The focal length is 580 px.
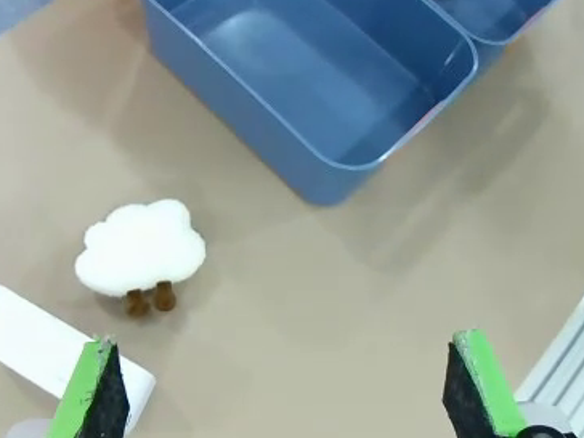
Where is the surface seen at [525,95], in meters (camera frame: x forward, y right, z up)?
(0.611, 0.263, 0.137)

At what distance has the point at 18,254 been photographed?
46.0 cm

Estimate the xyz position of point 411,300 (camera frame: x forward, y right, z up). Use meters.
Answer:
(0.504, 0.105, -0.072)

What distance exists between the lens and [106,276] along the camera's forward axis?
0.429 metres

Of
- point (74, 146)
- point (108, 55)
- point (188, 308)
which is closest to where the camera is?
point (188, 308)

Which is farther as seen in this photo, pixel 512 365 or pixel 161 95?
pixel 161 95

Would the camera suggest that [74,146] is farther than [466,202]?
No

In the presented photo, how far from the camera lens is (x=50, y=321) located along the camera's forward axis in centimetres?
37.9

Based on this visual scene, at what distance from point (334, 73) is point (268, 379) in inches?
11.94

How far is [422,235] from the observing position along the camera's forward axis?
0.528m

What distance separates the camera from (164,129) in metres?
0.523

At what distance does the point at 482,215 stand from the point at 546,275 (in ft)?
0.291

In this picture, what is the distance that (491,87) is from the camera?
1.987ft

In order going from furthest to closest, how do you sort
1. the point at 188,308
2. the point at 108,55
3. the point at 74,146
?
the point at 108,55
the point at 74,146
the point at 188,308

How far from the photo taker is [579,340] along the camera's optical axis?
0.674m

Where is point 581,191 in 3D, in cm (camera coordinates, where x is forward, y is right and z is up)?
(57.9, 31.4, 2.7)

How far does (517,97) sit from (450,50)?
135mm

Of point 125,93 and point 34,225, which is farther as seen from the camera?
point 125,93

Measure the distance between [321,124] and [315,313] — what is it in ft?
0.591

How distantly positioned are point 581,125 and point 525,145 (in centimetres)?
9.4

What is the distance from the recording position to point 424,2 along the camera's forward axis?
508 millimetres

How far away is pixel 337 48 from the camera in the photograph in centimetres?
58.1

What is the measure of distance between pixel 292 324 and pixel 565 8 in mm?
552
